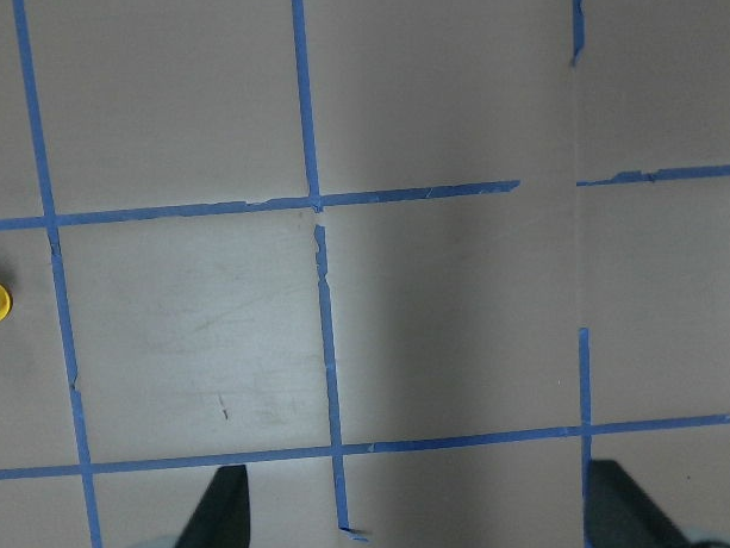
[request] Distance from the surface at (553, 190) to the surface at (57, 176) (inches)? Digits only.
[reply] 17.6
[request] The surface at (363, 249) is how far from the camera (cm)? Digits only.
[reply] 50.8
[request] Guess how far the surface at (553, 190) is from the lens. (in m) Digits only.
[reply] 0.502
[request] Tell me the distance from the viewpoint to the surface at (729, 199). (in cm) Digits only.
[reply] 50.5
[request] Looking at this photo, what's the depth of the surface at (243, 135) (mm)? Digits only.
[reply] 494
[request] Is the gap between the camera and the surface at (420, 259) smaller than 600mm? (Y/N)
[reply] Y.
